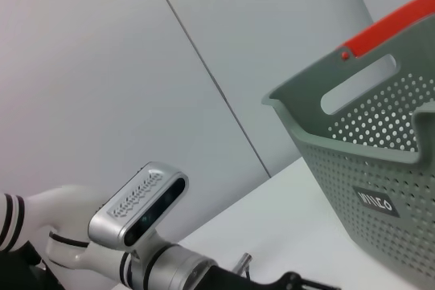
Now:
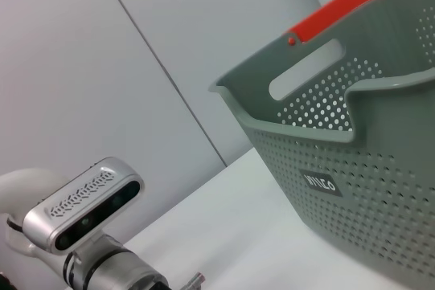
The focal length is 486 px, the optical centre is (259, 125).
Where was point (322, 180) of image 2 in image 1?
[378, 199]
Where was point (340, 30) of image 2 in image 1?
[395, 46]
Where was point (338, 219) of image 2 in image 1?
[392, 239]
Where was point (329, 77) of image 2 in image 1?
[382, 92]
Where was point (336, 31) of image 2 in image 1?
[391, 47]
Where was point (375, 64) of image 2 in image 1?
[431, 81]
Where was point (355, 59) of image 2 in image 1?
[410, 75]
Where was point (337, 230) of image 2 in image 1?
[390, 250]
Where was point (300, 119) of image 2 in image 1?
[351, 134]
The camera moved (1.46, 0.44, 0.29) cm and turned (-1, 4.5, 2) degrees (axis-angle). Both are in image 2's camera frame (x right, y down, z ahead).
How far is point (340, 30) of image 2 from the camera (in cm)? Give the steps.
Same point in image 1: (395, 46)
Lens distortion: small
Corrected for the turn = (395, 46) rotated by (1, -4.5, -2) degrees = (352, 35)
Disparity in x = 352 - 340 = 12 px
Pixels from centre = 352 - 259 = 93 px
Depth = (focal length * move right - pixels from centre * move ahead) / disparity = (486 * 1.46 - 93 * 0.29) / 12 = (709.56 - 26.97) / 12 = 682.59 / 12 = 56.9 cm
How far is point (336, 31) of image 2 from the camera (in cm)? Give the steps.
Same point in image 1: (391, 47)
Lens distortion: small
Corrected for the turn = (391, 47) rotated by (1, -4.5, -2) degrees = (348, 36)
Disparity in x = 348 - 336 = 12 px
Pixels from centre = 348 - 259 = 89 px
Depth = (focal length * move right - pixels from centre * move ahead) / disparity = (486 * 1.46 - 89 * 0.29) / 12 = (709.56 - 25.81) / 12 = 683.75 / 12 = 57.0 cm
